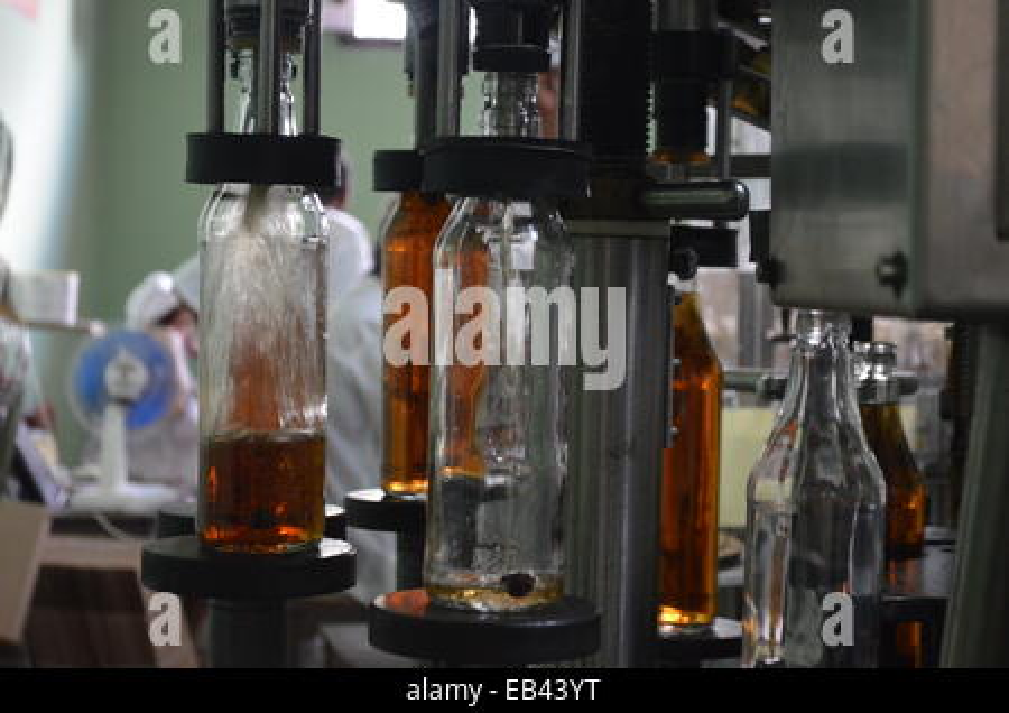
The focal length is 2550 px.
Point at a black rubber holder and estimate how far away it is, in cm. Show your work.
Location: (483, 631)
Opposite edges: (368, 626), (597, 635)
Size in pixels = √((597 - 368)² + (635 - 626)²) = 229 px
Real size ≈ 11.6 cm
Depth = focal length · real size / size in pixels = 2550 · 11.6 / 229 = 129.2 cm
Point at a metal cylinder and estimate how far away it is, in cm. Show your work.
Location: (619, 451)
Opposite edges: (615, 662), (628, 241)
Size in pixels = √((628 - 615)² + (662 - 241)²) = 421 px
Real size ≈ 25.8 cm
Depth = focal length · real size / size in pixels = 2550 · 25.8 / 421 = 156.3 cm
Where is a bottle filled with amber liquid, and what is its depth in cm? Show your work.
Location: (261, 346)
Opposite edges: (256, 23), (261, 552)
Size in pixels = √((261 - 256)² + (552 - 23)²) = 529 px
Real size ≈ 29.8 cm
Depth = focal length · real size / size in pixels = 2550 · 29.8 / 529 = 143.6 cm
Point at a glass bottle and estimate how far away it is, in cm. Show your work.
Location: (496, 393)
Opposite edges: (492, 608), (510, 75)
Size in pixels = √((510 - 492)² + (608 - 75)²) = 533 px
Real size ≈ 28.4 cm
Depth = focal length · real size / size in pixels = 2550 · 28.4 / 533 = 135.9 cm
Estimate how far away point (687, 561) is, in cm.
175.7
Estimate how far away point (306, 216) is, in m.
1.445
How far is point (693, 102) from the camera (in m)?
1.654
